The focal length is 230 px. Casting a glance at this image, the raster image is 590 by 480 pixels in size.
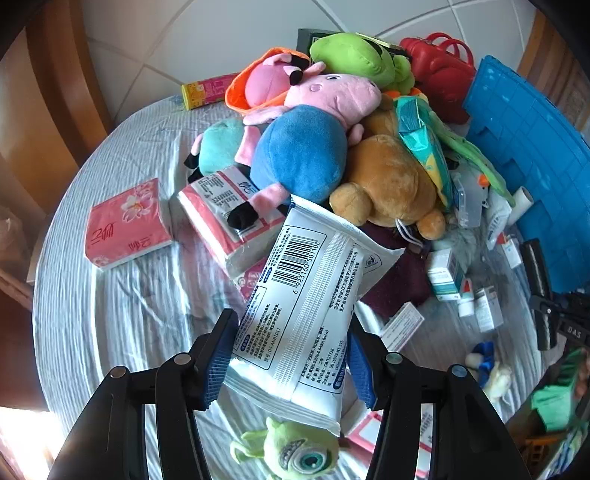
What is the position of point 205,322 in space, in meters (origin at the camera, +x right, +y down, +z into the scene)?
(-0.094, 0.086, 0.220)

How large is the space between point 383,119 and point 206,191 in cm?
22.7

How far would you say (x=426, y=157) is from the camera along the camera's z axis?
19.9cm

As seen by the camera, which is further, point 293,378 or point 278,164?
point 278,164

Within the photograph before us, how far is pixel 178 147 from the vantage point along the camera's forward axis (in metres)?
0.360

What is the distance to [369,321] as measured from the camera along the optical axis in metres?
0.235

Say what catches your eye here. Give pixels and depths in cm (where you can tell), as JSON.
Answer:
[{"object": "brown bear", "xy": [391, 181], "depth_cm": 20.6}, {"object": "red bag", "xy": [439, 72]}, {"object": "green one-eyed plush", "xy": [297, 453], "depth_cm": 12.4}, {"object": "green frog", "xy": [353, 57]}]

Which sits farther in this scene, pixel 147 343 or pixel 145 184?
pixel 145 184

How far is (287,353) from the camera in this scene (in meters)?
0.096

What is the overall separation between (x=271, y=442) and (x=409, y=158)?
0.294 metres

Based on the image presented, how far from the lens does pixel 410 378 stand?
2.41 inches

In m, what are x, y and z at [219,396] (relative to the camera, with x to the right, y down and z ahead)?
(-0.074, 0.153, 0.182)

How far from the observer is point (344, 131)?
22.6 cm

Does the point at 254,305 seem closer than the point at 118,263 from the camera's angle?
Yes

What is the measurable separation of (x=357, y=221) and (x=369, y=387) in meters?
0.171

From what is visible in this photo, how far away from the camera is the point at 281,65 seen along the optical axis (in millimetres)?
248

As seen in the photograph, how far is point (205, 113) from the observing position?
1.424ft

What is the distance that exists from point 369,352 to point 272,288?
0.181 ft
